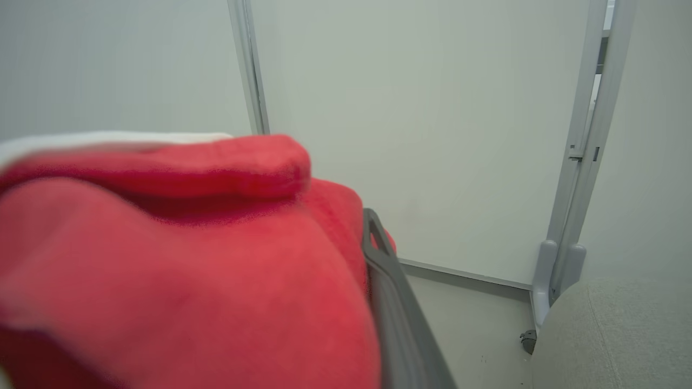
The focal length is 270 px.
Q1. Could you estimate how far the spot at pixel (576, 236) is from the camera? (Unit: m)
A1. 0.679 metres

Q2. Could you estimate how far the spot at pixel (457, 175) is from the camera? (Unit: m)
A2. 0.780 metres

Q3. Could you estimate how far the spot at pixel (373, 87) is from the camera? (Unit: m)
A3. 0.810 metres

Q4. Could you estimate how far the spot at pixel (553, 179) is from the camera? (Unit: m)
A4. 0.670 metres

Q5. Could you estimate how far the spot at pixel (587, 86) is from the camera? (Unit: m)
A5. 0.583 metres

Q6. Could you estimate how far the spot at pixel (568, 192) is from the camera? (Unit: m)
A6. 0.664 metres

